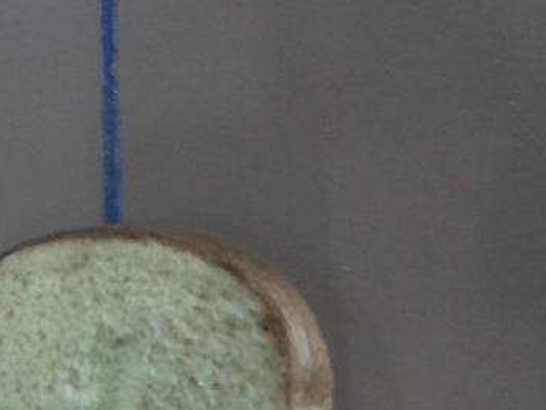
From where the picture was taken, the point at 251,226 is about 12.1 in away.
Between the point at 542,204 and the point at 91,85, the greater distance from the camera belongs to the point at 91,85.
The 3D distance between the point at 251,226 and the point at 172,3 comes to 4.4 in.
